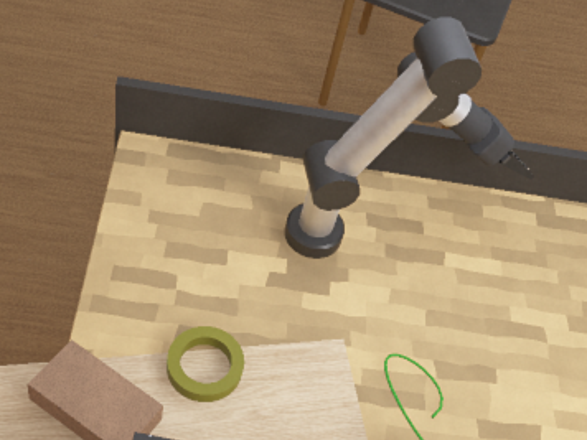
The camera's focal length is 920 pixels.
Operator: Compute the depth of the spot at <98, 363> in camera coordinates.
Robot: 4.2 feet
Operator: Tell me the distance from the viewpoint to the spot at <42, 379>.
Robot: 4.1 feet
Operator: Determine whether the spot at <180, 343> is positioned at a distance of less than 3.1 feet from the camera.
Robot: no
